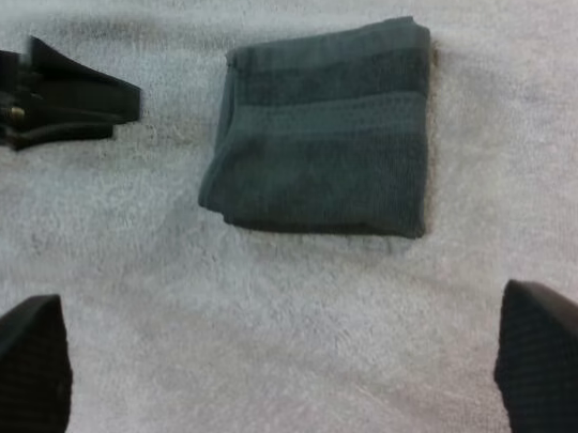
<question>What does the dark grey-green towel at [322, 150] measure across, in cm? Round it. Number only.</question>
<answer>15</answer>
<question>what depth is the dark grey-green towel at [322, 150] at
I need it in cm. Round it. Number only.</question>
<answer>46</answer>
